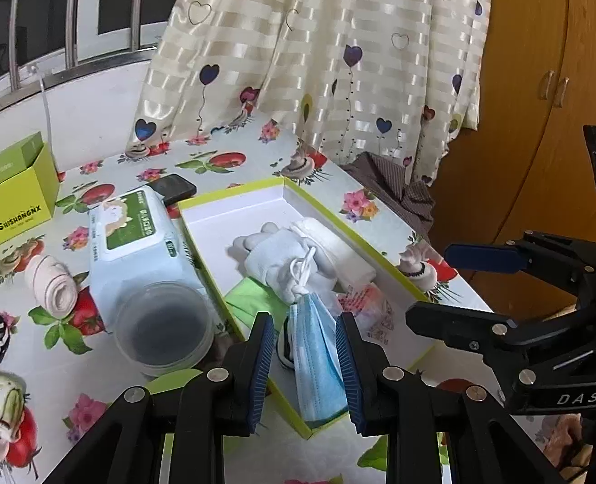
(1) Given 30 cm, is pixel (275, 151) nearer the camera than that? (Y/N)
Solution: N
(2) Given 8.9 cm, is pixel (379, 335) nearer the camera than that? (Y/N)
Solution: N
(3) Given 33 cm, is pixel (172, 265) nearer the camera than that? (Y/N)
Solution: Y
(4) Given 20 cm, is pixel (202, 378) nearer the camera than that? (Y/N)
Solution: Y
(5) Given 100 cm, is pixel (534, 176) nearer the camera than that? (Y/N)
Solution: Y
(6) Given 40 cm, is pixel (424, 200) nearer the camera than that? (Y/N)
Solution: N
